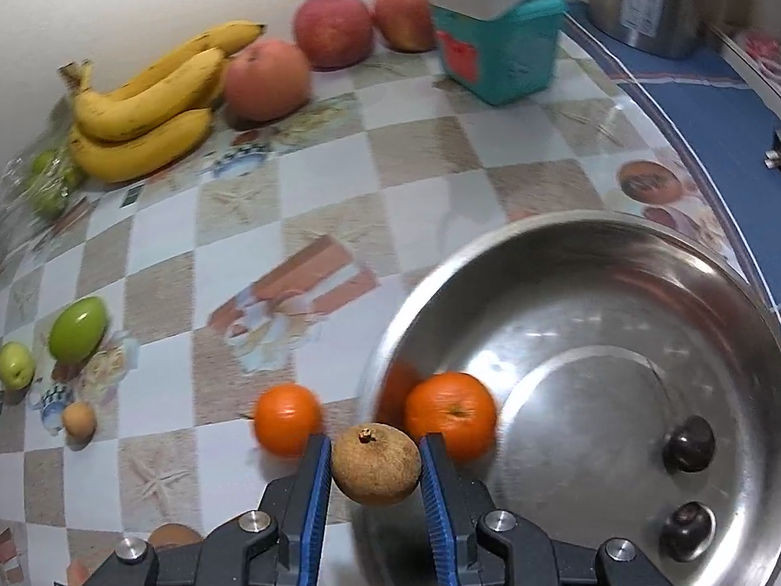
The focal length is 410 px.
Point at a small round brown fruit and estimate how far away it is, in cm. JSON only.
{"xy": [374, 458], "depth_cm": 10.8}
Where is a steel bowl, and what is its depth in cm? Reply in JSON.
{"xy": [602, 329], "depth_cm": 18.5}
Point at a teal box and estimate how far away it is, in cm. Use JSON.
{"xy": [503, 60], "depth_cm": 21.2}
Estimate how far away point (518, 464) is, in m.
0.174
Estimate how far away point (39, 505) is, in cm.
21.9
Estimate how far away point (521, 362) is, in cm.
18.9
